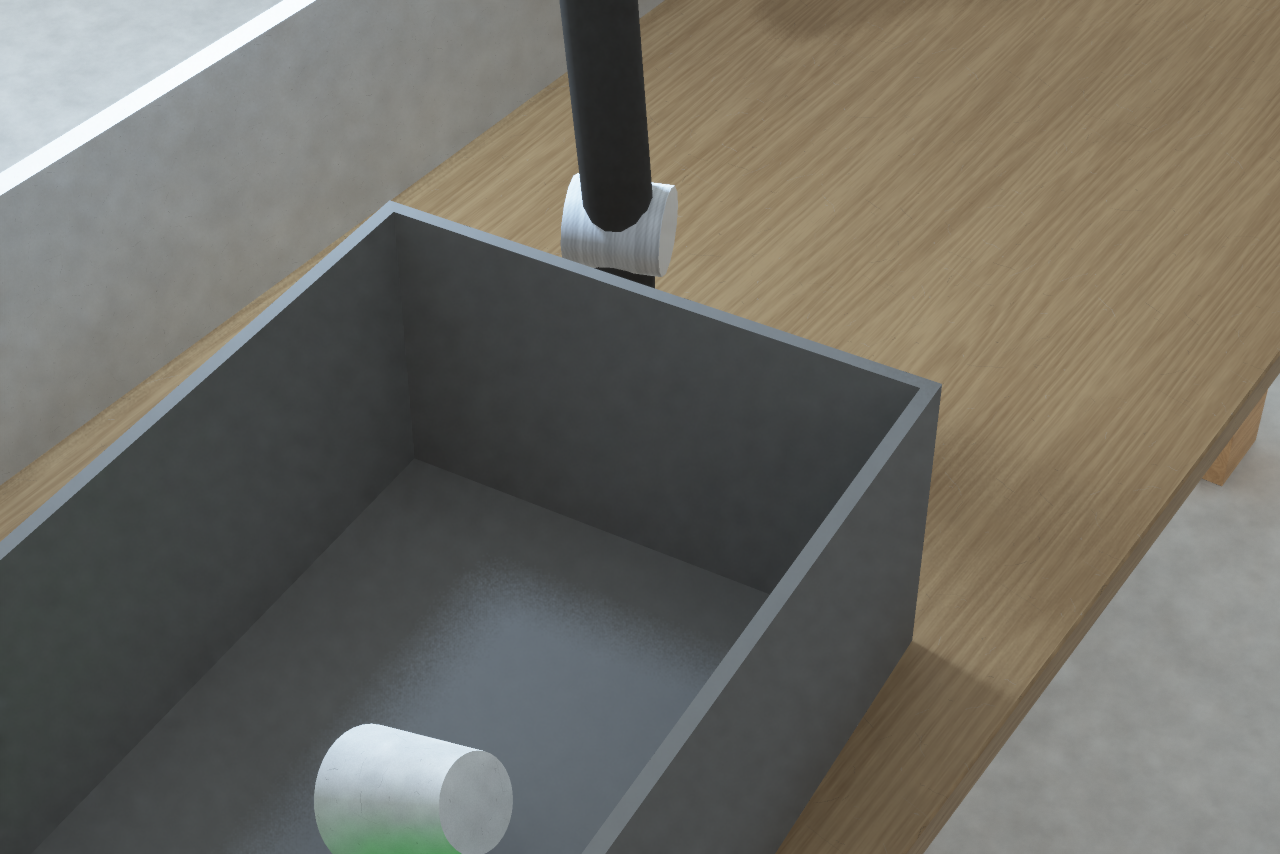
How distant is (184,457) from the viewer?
133.2 cm

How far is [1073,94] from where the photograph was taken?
6.532ft

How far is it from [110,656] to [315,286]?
265mm

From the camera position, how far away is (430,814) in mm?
1230

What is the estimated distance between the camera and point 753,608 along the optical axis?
1.483 metres

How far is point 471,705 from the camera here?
4.641 feet

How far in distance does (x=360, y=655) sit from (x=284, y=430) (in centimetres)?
15.7

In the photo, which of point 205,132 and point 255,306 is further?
point 255,306

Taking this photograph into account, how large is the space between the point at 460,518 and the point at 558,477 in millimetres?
78

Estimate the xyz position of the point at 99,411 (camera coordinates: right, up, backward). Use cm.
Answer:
(-40.4, 1.2, -164.3)

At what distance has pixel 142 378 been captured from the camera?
1.670 m

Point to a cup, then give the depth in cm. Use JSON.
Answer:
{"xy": [409, 795], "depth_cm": 123.9}

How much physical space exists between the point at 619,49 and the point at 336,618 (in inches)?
16.64

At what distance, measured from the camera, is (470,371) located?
1.514 metres

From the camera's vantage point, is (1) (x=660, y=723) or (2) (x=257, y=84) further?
(2) (x=257, y=84)

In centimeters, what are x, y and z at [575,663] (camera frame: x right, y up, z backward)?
(-4.2, -15.5, -144.3)

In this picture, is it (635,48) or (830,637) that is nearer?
(830,637)

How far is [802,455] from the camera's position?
4.597 feet
